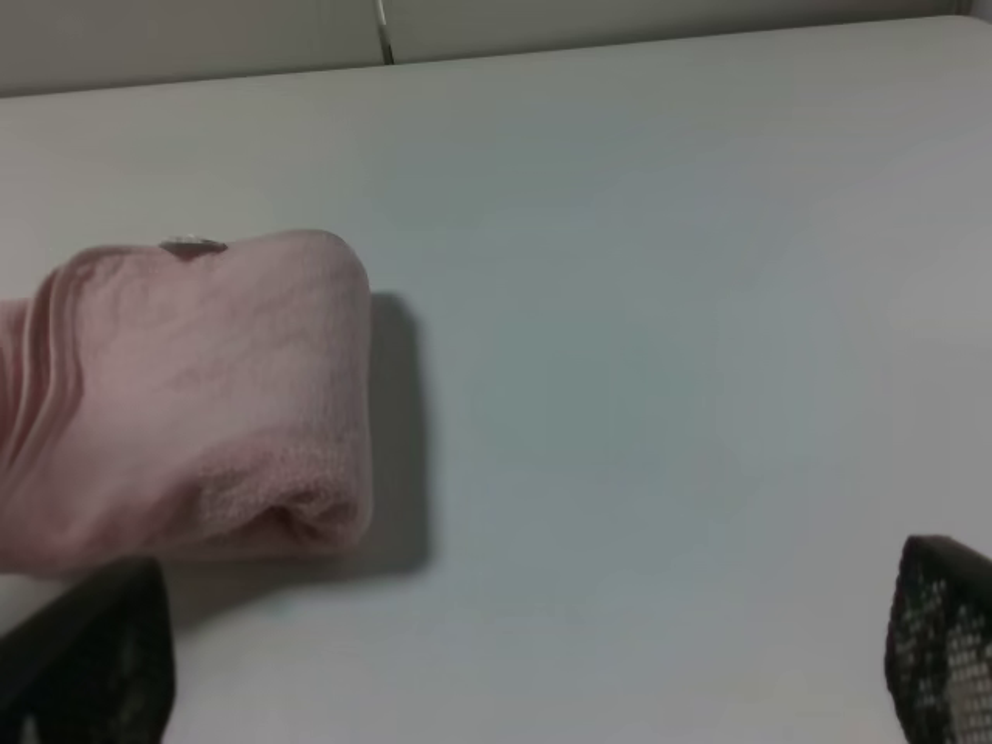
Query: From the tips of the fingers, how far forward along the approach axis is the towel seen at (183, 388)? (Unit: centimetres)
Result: 26.7 centimetres
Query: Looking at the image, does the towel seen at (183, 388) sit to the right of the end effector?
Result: no
